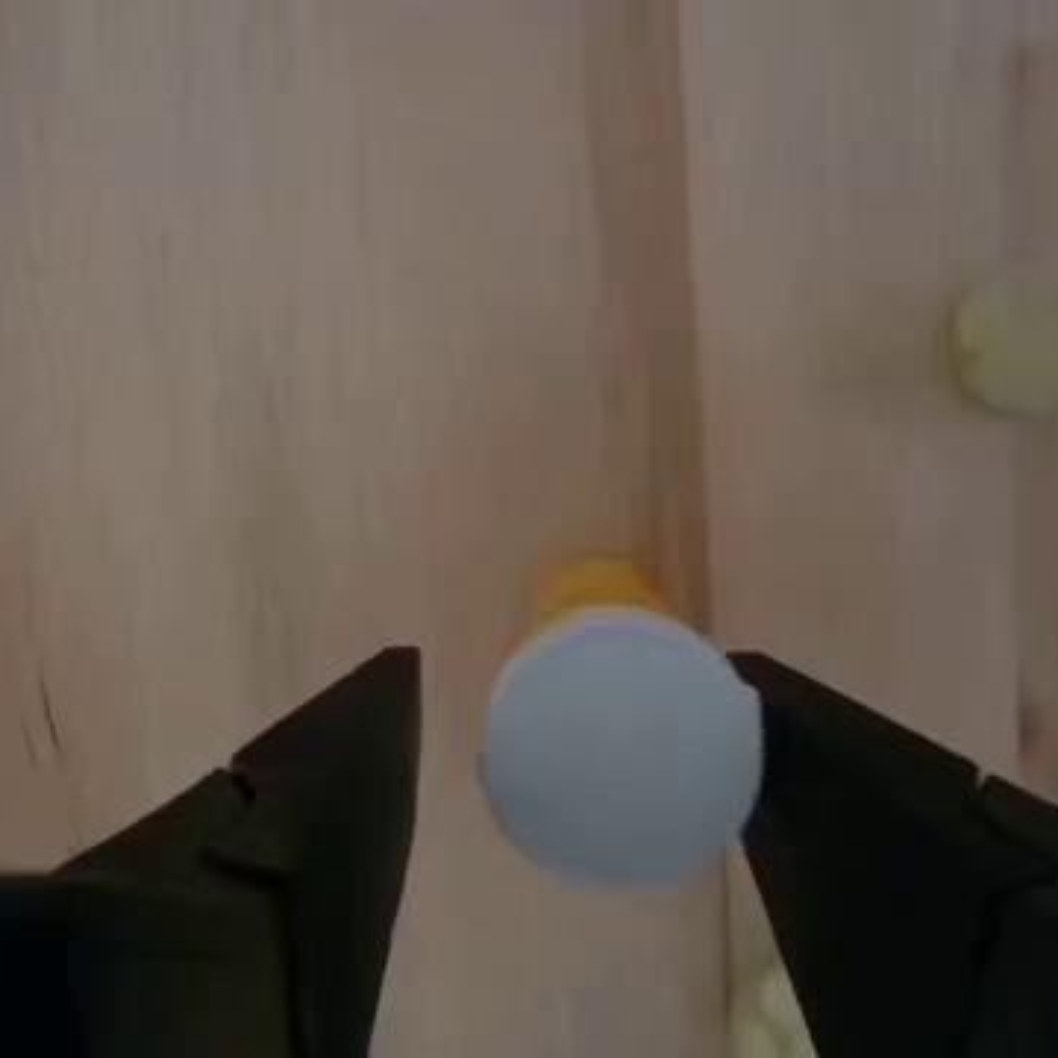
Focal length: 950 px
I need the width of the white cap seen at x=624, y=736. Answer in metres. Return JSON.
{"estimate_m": 0.025}
